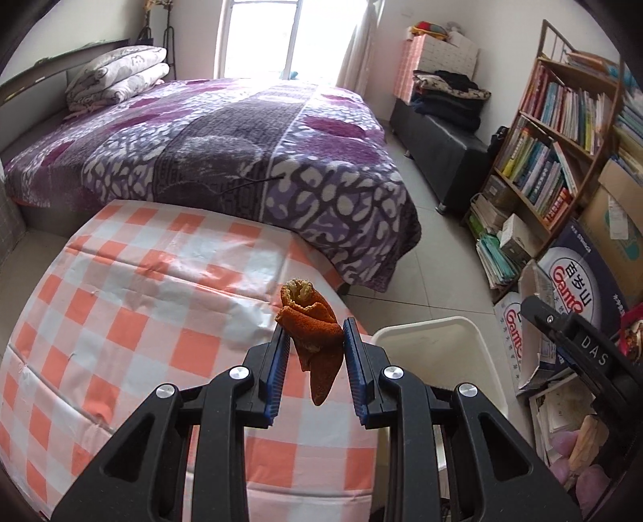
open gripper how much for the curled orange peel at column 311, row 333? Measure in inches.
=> 0.9
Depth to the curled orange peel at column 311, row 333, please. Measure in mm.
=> 103
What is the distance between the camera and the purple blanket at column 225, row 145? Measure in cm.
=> 45.4
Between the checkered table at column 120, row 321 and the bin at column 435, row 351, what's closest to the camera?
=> checkered table
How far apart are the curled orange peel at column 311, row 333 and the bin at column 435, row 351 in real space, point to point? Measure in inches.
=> 16.7
